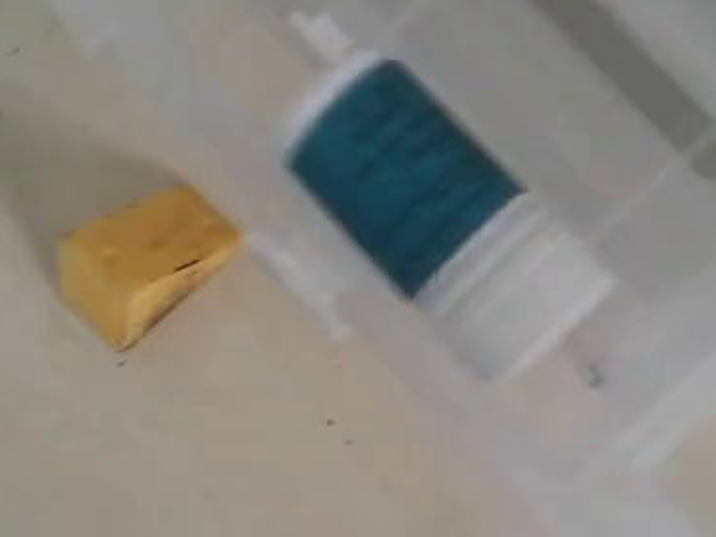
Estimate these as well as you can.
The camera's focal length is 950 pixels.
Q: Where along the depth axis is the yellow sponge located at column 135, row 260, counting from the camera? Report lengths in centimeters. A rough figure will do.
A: About 34 cm
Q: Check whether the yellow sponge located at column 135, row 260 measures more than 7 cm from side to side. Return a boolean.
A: False
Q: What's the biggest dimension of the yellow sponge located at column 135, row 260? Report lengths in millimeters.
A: About 66 mm
